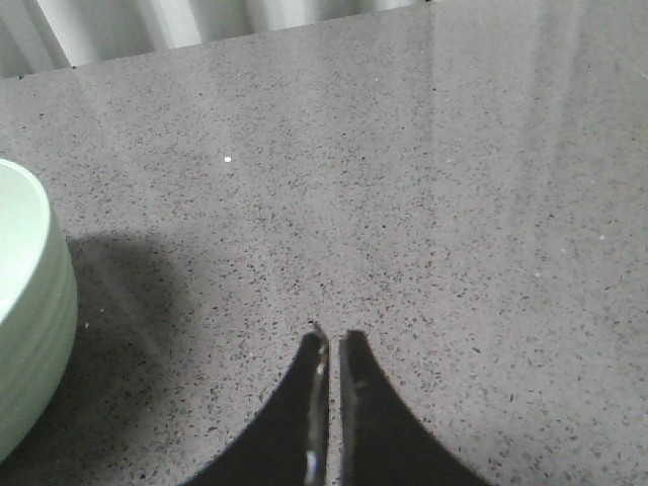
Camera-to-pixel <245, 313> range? 29.0 cm.
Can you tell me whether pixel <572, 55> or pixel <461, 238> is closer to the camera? Pixel <461, 238>.
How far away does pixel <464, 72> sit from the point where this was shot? 45.7 cm.
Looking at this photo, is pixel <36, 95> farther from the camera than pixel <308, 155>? Yes.
